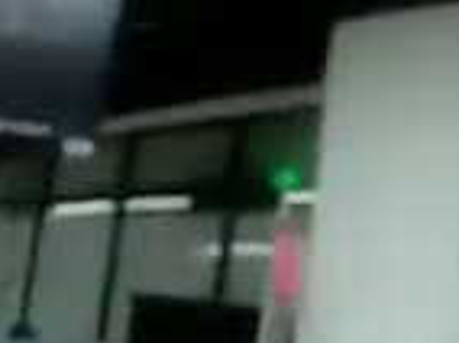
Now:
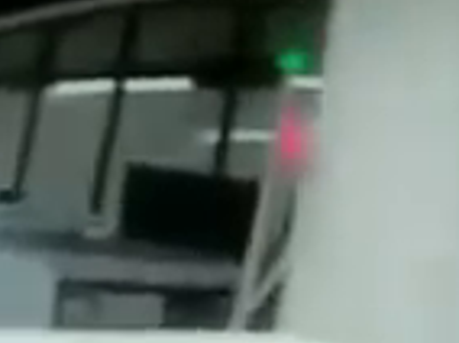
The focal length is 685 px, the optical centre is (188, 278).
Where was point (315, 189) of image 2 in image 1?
[313, 317]
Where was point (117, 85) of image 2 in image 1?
[117, 206]
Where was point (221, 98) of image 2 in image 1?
[219, 219]
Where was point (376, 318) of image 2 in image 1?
out of view
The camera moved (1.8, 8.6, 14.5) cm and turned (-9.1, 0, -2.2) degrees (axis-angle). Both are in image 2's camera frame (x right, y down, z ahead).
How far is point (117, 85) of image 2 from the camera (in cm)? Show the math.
Match in image 1: (117, 206)
Lens distortion: too large to triangulate
Depth ≈ 460.0 cm
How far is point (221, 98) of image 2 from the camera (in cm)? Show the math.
Match in image 1: (219, 219)
Lens distortion: too large to triangulate
Depth ≈ 408.9 cm
